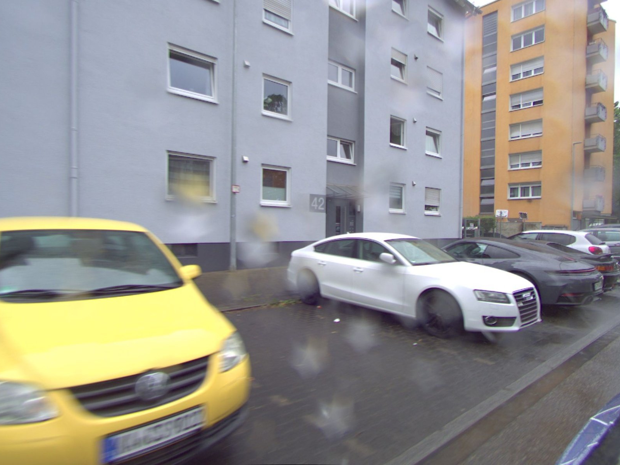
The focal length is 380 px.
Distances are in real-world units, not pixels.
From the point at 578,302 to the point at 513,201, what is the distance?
114 feet

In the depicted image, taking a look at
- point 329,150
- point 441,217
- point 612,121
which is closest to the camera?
point 329,150

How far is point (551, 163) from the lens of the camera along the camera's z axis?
1390 inches

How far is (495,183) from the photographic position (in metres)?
39.0

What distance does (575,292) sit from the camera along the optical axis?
6724 mm

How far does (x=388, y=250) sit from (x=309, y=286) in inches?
74.0

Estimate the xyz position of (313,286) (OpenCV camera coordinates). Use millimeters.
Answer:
(67, 997, 7466)

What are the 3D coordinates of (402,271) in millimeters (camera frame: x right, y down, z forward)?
(1410, 574, 5953)

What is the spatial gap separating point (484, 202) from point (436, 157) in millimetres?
24099

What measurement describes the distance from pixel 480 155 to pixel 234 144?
35.5m

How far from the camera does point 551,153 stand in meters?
35.3

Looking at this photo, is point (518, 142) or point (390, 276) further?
point (518, 142)

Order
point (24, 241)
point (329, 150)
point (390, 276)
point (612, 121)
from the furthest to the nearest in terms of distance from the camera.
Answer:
point (612, 121) > point (329, 150) > point (390, 276) > point (24, 241)

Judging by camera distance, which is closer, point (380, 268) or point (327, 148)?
point (380, 268)

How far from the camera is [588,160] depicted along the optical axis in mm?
38083

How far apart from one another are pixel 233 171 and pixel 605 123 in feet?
148

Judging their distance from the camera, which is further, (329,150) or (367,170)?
(329,150)

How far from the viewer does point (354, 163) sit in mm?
15154

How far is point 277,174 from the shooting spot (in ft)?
48.8

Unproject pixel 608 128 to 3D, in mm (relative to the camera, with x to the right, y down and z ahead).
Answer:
(31030, -10458, 41238)

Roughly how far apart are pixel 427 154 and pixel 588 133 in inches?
1099

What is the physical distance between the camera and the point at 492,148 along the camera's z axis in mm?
39218

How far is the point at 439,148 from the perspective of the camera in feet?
62.4
